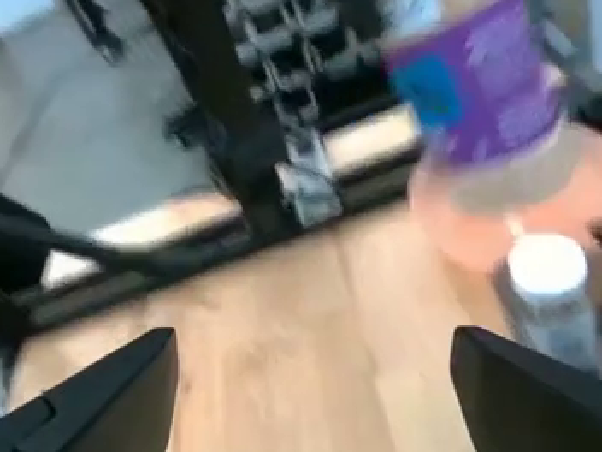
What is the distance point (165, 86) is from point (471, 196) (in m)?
2.77

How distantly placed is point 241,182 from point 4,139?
12.429ft

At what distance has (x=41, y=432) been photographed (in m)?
0.06

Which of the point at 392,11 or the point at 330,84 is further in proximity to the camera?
the point at 330,84

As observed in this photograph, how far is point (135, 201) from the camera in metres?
2.47

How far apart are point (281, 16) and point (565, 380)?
216.1cm

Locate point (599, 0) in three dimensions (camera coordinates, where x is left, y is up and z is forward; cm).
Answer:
(-99.9, 75.4, 196.9)

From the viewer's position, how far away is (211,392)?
0.52 metres

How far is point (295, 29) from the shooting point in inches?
83.20

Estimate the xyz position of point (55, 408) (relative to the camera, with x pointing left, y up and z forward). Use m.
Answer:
(0.031, -0.023, 0.067)

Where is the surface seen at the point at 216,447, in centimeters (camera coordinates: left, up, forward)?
(7.5, -19.6, 47.4)

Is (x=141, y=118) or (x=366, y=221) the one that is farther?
(x=141, y=118)

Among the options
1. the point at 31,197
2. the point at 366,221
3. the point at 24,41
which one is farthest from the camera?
the point at 24,41

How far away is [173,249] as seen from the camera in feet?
2.21

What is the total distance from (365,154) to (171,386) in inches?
24.96

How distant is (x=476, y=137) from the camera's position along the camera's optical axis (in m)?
0.20

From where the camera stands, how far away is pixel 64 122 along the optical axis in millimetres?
3601

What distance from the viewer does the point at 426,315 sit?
1.664ft

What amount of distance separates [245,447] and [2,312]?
1.265 ft

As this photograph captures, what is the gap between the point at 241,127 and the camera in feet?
1.84

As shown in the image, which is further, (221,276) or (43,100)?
(43,100)

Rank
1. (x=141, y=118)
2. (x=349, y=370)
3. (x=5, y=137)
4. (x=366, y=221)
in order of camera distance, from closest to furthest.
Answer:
(x=349, y=370) < (x=366, y=221) < (x=141, y=118) < (x=5, y=137)

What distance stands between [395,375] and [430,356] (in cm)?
3.3
